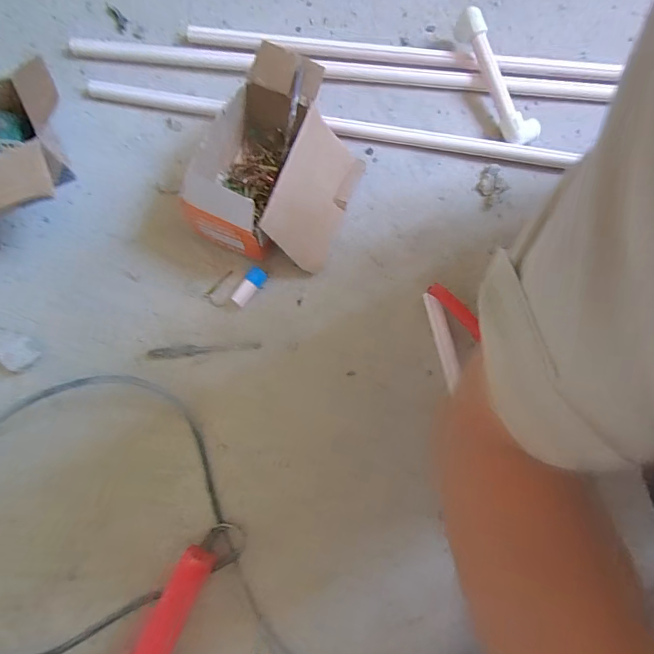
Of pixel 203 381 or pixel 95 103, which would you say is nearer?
pixel 203 381

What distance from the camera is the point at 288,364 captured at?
51.1cm

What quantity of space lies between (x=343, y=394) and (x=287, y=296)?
141 mm

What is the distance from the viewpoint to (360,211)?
550 millimetres

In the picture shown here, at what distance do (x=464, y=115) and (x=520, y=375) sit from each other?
520 millimetres

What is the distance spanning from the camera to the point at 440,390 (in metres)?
0.505

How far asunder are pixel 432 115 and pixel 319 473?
51.2cm

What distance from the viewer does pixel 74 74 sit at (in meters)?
0.593

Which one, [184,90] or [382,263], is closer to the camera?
[382,263]

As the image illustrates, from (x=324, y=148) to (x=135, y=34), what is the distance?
35.8 cm

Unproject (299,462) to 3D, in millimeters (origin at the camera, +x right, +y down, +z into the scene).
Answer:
(-32, 158, 482)

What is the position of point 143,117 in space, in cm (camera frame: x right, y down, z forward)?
(-25.9, -29.5, 58.3)

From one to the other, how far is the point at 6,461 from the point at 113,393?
5.43 inches

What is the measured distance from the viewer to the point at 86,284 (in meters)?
0.532

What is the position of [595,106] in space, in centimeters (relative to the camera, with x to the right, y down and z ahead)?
(37.6, -30.9, 58.0)

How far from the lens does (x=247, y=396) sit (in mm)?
501

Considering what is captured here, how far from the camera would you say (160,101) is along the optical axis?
0.575m

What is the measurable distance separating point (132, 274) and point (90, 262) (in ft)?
0.194

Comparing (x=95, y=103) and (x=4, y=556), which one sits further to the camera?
(x=95, y=103)

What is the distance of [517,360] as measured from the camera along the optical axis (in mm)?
192

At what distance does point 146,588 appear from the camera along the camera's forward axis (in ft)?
1.509
